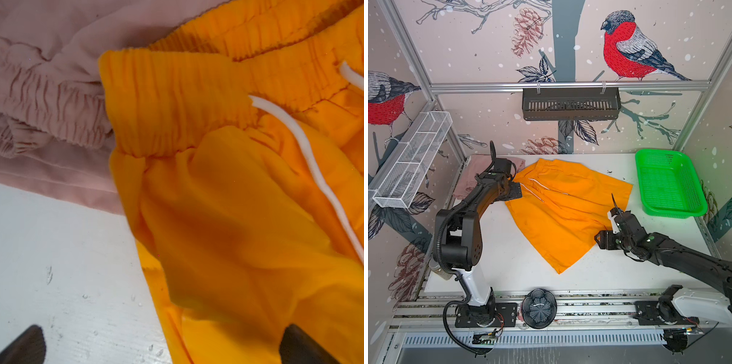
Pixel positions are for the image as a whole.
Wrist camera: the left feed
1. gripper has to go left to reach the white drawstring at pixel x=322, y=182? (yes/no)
no
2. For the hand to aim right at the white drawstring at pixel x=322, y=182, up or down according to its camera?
up
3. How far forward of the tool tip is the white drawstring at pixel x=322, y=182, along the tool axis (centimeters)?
7.1
